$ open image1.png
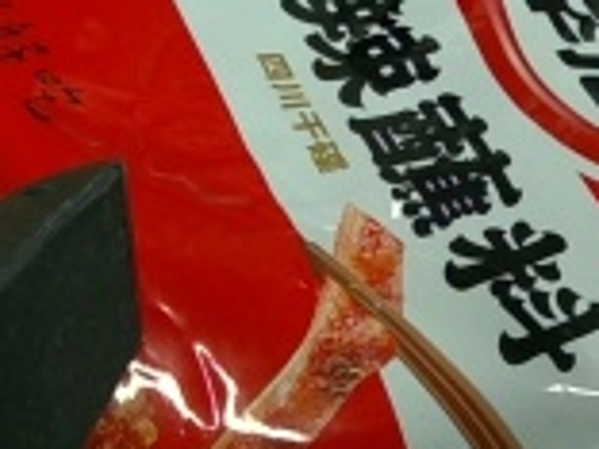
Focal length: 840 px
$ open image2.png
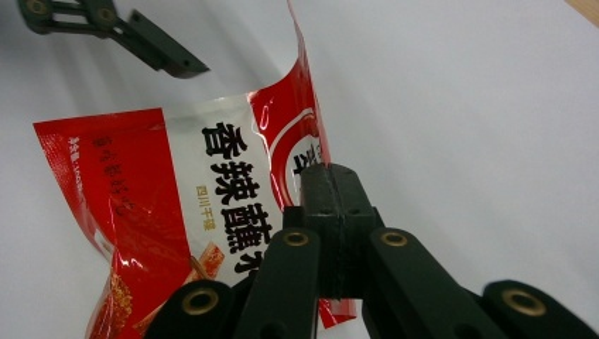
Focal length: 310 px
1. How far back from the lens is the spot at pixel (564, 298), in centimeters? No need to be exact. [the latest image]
about 18 cm
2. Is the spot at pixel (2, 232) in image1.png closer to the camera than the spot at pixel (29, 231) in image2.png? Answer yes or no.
yes
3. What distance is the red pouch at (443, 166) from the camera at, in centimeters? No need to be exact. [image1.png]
about 14 cm
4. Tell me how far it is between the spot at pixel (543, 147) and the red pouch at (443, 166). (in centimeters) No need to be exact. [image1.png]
about 2 cm
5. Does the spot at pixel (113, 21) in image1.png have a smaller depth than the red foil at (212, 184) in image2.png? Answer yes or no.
yes
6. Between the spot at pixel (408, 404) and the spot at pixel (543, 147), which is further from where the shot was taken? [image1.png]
the spot at pixel (543, 147)
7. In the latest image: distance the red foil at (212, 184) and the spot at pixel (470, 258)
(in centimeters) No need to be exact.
about 16 cm
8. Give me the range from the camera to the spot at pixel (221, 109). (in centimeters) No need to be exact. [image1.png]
about 14 cm
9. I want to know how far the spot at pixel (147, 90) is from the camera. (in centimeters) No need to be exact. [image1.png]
about 13 cm
